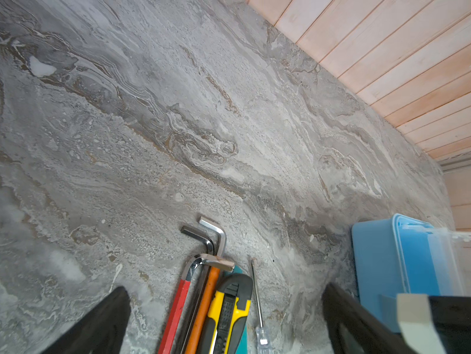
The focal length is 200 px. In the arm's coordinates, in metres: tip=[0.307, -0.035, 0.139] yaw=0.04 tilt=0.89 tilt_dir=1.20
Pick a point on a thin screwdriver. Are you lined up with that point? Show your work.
Thin screwdriver: pixel (263, 339)
Spot straight below the gripper: (166, 274)
Gap right in the picture ≈ 0.121 m
Gap up in the picture ≈ -0.072 m
Picture right, in the arm's axes = (cos(yaw), sin(yaw)) = (cos(0.04), sin(0.04)) = (0.999, 0.040)
Picture up, in the arm's axes = (-sin(yaw), cos(yaw)) = (-0.040, 0.999)
Move = gap right * picture right + gap up * picture up = 0.121 * (0.999, 0.040) + (-0.072) * (-0.040, 0.999) = (0.124, -0.067) m
Goal = tip + move = (0.307, -0.035) + (0.124, -0.067) = (0.431, -0.102) m
Length of the move = sqrt(0.124^2 + (-0.067)^2) = 0.141 m
Lined up (within 0.02 m)? 0.141 >= 0.02, so no
